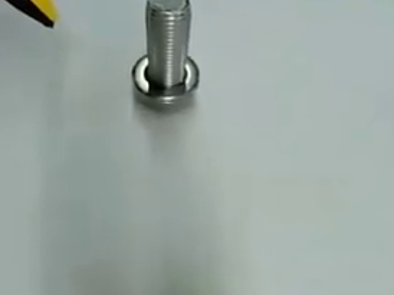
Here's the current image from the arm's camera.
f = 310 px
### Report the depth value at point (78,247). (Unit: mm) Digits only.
137

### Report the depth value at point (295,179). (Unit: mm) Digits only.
166

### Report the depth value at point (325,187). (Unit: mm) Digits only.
166

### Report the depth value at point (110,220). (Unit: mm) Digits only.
145

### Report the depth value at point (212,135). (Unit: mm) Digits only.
172

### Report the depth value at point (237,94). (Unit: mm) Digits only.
187

